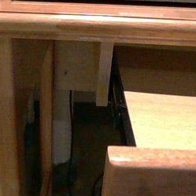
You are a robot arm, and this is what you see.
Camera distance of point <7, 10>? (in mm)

318 mm

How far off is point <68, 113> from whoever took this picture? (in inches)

39.3 in

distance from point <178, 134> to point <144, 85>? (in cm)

10.2 cm

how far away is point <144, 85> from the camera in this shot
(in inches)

14.5 in

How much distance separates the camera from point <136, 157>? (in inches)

8.1 in

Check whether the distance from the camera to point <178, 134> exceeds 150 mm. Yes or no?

yes

